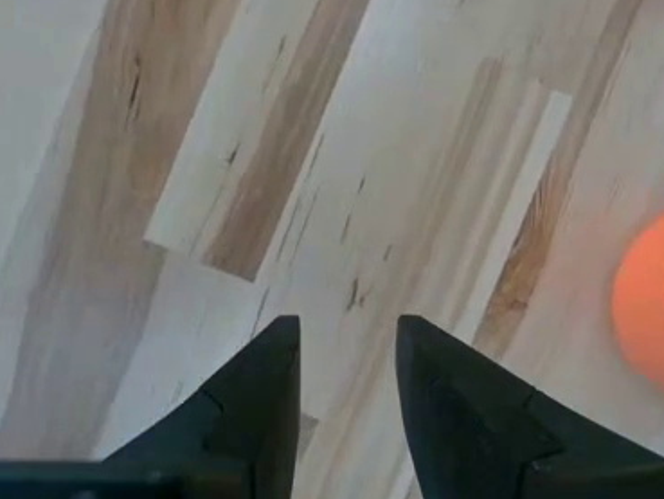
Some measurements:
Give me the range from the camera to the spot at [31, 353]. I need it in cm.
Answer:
21.1
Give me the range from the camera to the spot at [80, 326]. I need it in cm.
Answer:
21.2
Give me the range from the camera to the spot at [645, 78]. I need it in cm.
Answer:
23.3
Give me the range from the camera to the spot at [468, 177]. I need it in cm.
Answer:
22.7
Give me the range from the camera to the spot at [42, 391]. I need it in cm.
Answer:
21.3
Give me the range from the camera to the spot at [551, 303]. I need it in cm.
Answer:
23.5
